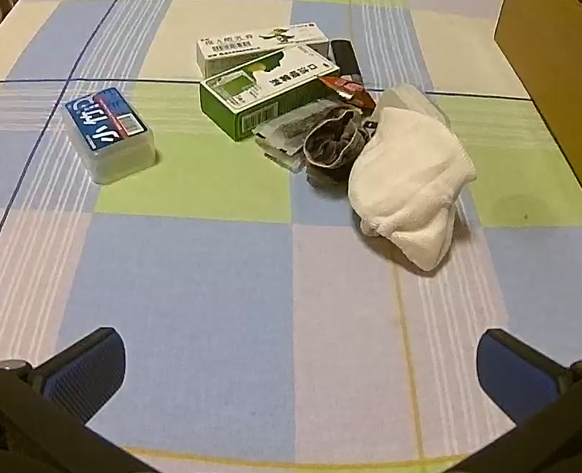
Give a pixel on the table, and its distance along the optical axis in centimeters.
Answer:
[201, 264], 36.3 centimeters

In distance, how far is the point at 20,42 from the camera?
1.737ft

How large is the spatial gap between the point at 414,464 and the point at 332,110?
262mm

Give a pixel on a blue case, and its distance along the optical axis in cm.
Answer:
[111,131], 39.6 cm

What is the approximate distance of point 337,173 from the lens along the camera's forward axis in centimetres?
41.2

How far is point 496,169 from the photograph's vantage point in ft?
1.45

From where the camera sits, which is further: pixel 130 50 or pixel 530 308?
pixel 130 50

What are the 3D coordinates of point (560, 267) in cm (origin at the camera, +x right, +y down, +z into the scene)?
(20.5, 2.6, 37.6)

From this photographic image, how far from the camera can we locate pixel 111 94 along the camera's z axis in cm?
43.0

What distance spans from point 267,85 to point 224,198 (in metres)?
0.11

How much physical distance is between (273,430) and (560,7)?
43.8 cm

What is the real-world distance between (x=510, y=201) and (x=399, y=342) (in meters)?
0.17

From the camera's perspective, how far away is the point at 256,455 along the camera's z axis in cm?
28.3

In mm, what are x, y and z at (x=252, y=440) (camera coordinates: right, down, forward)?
(-22, 115, 287)

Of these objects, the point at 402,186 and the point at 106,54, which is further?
the point at 106,54

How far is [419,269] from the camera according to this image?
369mm

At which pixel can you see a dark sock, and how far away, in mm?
(331, 138), 401 mm

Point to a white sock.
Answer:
(414, 185)

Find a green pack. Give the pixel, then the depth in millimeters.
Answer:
[270,91], 442 millimeters

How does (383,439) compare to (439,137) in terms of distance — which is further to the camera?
(439,137)

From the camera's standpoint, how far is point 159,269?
0.36 m

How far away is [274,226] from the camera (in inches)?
15.28
